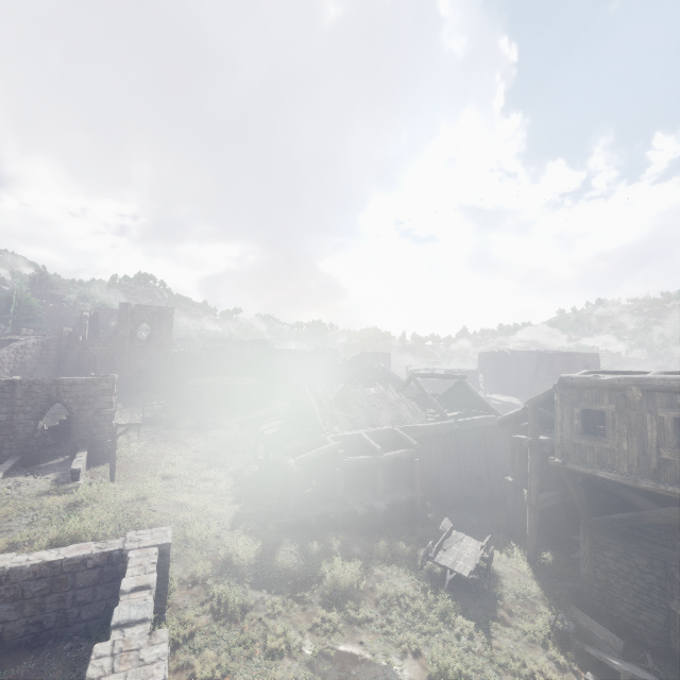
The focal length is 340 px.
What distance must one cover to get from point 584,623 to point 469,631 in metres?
4.16

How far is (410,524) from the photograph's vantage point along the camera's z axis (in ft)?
61.0

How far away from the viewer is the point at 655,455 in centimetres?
994

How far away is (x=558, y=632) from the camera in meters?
11.6

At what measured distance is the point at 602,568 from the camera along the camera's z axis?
497 inches

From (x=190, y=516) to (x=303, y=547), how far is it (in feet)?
18.1

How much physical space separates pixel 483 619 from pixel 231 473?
1688 cm

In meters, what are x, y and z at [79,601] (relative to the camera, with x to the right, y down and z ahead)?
(-7.40, 7.43, 9.65)

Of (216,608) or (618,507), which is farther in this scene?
(618,507)

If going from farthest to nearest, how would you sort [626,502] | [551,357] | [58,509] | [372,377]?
[551,357], [372,377], [58,509], [626,502]

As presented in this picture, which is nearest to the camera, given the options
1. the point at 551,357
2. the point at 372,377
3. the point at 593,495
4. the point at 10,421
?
the point at 593,495

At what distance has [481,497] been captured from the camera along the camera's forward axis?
900 inches

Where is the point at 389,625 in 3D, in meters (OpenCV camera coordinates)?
(1.62, 9.37, 11.16)

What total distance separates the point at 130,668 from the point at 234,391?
1359 inches

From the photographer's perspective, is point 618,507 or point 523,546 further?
point 523,546

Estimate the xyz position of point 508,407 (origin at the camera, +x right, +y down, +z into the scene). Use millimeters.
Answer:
(22212, 8899, 44844)

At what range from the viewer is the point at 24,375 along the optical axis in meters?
33.9

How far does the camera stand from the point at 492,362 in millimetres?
58219

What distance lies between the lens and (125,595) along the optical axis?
8102mm

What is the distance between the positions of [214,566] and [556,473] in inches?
629

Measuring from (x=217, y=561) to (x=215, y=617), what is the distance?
2592mm

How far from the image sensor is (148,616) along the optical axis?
738cm

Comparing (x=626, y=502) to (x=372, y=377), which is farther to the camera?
(x=372, y=377)
